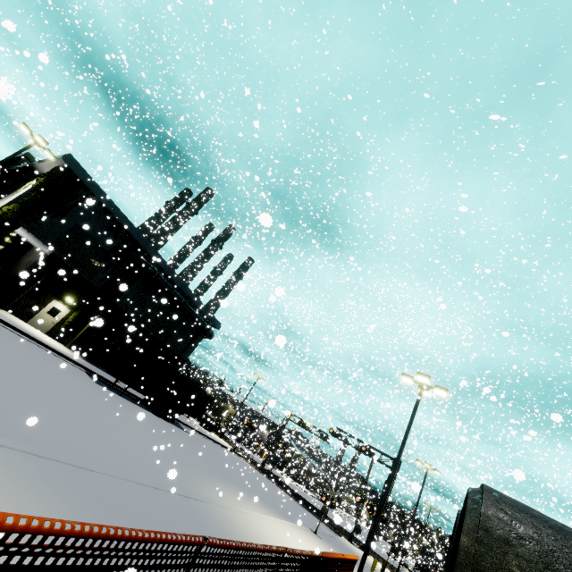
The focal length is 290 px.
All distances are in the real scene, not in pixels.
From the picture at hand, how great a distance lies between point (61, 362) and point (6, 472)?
16.4 metres

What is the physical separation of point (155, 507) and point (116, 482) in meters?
1.14

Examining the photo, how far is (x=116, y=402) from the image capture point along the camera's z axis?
17.7 metres

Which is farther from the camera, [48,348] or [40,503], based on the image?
[48,348]

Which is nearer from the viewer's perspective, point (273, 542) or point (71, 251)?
point (273, 542)

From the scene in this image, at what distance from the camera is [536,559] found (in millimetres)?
2439

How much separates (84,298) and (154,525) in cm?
2293

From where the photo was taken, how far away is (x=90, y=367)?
71.5ft

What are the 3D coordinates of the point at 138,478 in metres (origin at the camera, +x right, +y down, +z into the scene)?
(-4.12, 5.40, 8.02)

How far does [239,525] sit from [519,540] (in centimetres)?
1060

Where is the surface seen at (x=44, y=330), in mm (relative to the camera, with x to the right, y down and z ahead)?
(-18848, 3449, 22297)

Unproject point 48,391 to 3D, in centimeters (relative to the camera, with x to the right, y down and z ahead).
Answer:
(-928, 411, 1118)

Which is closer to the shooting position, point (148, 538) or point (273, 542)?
point (148, 538)

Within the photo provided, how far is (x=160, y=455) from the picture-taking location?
13.1 meters

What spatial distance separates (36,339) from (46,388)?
9.21 meters

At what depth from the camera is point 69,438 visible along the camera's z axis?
838 centimetres

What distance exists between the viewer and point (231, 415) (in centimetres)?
4409

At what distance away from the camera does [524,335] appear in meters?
7.77

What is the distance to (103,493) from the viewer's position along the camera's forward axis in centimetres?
611

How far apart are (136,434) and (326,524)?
27.1 metres

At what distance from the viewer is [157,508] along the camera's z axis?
716 cm

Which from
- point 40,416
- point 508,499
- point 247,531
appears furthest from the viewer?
point 247,531

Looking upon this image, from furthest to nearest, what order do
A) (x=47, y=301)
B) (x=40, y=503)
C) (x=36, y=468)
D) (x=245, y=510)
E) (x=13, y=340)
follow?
1. (x=47, y=301)
2. (x=13, y=340)
3. (x=245, y=510)
4. (x=36, y=468)
5. (x=40, y=503)
